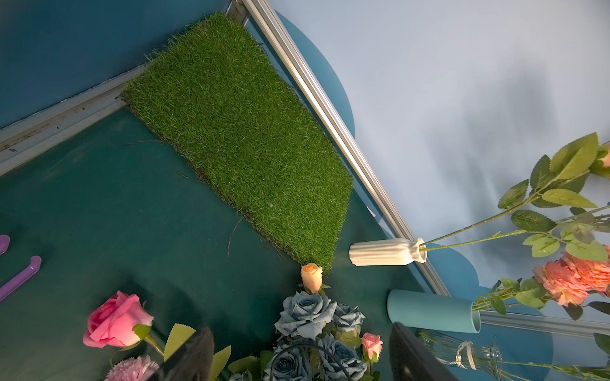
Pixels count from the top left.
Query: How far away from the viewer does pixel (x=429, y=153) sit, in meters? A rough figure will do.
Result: roughly 0.50 meters
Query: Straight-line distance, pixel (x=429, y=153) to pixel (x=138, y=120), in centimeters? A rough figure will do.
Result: roughly 57 centimeters
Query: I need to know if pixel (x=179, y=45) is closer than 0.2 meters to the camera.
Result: no
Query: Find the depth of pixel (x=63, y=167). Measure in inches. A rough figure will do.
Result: roughly 10 inches
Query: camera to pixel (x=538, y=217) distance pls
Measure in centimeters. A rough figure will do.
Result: roughly 33 centimeters
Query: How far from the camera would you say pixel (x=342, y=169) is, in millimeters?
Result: roughly 585 millimeters
